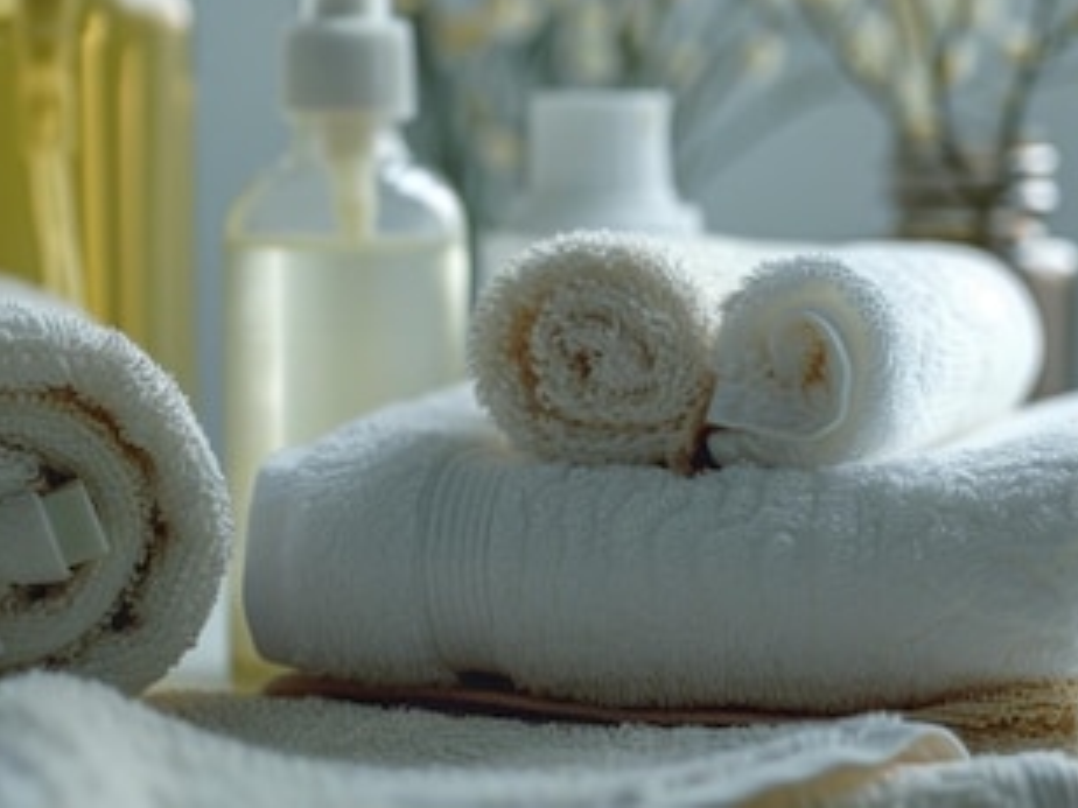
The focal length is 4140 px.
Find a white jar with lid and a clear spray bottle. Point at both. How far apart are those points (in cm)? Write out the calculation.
White jar with lid: at (593, 169), depth: about 110.2 cm
Clear spray bottle: at (337, 232), depth: about 106.7 cm
Offset across the image: about 6.7 cm
Depth offset = 110.2 - 106.7 = 3.5 cm
Total distance = sqrt(offset across the image^2 + depth offset^2) = sqrt(6.7^2 + 3.5^2) = 7.6 cm
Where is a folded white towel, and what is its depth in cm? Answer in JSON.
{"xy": [736, 561], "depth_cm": 92.3}
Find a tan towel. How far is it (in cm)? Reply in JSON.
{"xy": [960, 711], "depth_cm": 92.5}
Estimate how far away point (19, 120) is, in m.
1.11
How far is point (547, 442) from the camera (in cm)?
95.1
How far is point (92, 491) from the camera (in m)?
0.92
